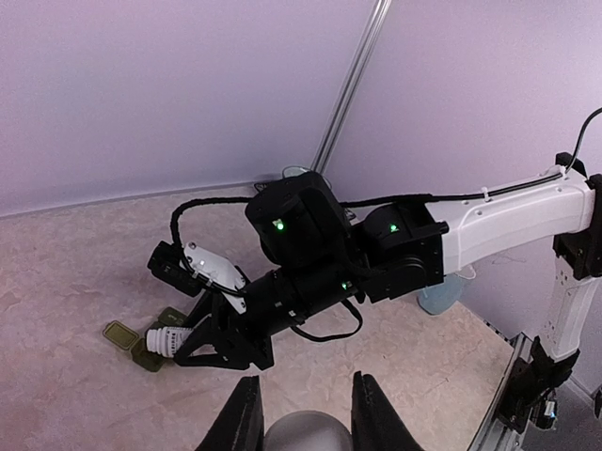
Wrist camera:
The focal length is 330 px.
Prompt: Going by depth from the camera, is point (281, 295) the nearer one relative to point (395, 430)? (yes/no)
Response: no

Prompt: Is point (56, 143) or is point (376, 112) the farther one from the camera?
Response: point (376, 112)

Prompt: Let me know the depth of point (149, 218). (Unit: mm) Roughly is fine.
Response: roughly 566 millimeters

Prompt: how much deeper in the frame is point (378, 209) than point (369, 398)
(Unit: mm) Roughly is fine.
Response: roughly 223 millimeters

